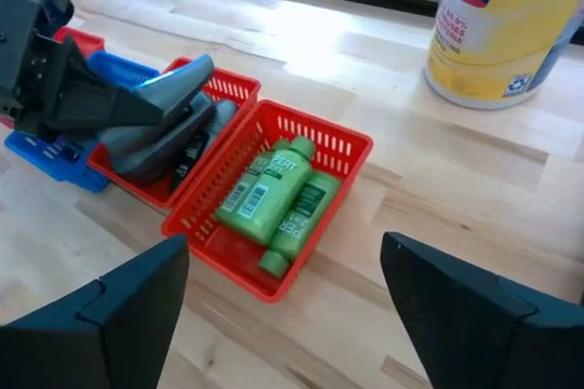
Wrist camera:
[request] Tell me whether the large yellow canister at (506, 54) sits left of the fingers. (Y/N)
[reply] N.
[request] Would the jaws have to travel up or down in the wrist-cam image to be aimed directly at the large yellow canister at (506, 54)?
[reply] up
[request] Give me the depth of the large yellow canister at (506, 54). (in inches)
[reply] 10.9
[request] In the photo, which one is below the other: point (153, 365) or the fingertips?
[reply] Point (153, 365).
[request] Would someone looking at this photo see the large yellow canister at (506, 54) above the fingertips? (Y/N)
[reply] Y.
